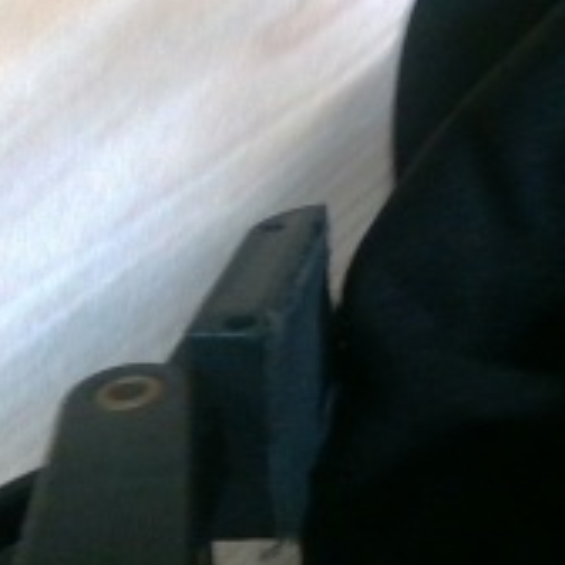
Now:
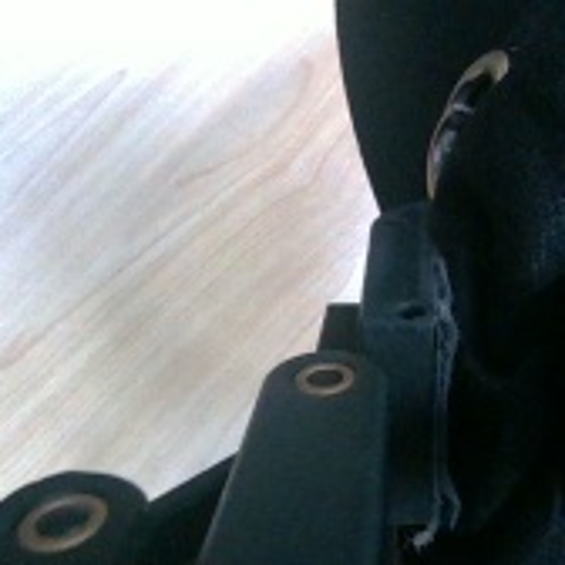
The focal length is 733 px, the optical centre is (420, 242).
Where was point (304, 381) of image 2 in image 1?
on the gripper
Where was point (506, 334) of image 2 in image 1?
moved
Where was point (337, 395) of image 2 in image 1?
on the gripper
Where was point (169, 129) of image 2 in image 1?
out of view
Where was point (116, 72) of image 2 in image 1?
out of view
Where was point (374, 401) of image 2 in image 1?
on the gripper
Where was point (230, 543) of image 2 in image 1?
on the gripper
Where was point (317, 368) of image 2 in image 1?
on the gripper
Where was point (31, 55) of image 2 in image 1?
out of view
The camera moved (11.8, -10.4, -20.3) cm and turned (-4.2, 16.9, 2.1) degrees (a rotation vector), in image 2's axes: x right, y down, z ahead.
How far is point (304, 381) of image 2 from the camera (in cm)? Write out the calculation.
Same point in image 1: it moves with the camera, so can't triangulate
Depth by eye ≈ 7.5 cm
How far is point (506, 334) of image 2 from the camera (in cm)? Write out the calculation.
Same point in image 1: it moved, so can't triangulate
Depth by eye ≈ 9.1 cm
